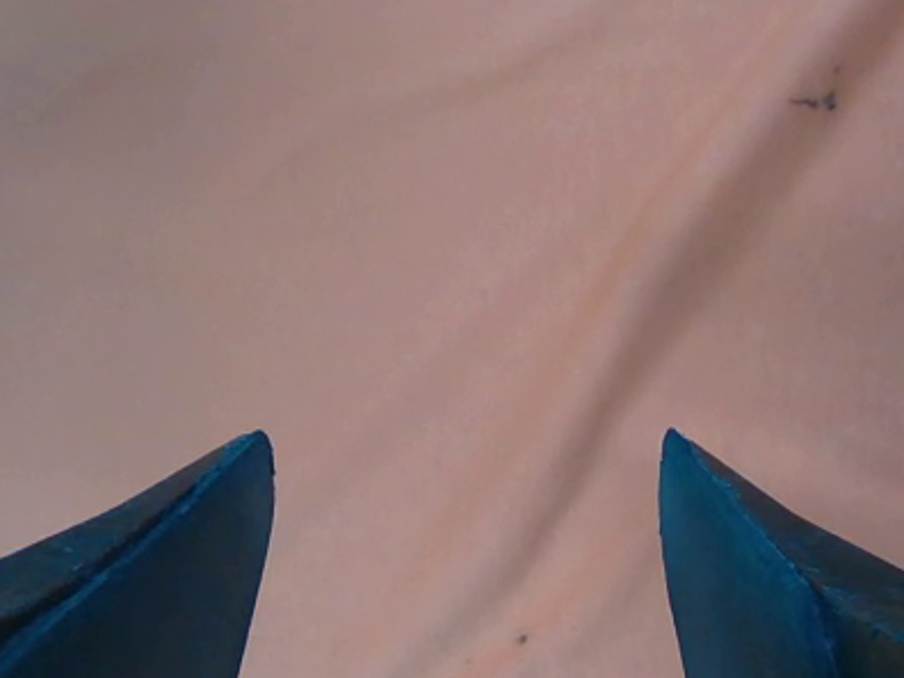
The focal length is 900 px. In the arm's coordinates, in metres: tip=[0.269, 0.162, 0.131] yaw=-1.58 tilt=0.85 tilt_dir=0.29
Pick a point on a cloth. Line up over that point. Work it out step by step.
Cloth: pixel (462, 147)
Going straight down, the gripper lands at: (614, 378)
Gap right in the image ≈ -0.047 m
Gap up in the image ≈ 0.070 m
Image right, in the arm's axes = (cos(yaw), sin(yaw)) = (cos(-1.58), sin(-1.58)) = (-0.009, -1.000)
Image up, in the arm's axes = (-sin(yaw), cos(yaw)) = (1.000, -0.009)
Move = gap right × image right + gap up × image up = -0.047 × (-0.009, -1.000) + 0.070 × (1.000, -0.009) = (0.070, 0.046) m
Target = tip + move = (0.269, 0.162) + (0.070, 0.046) = (0.339, 0.208) m
Length of the move = √(0.070² + 0.046²) = 0.084 m
Lined up already (within 0.02 m)? 0.084 ≥ 0.02, so no
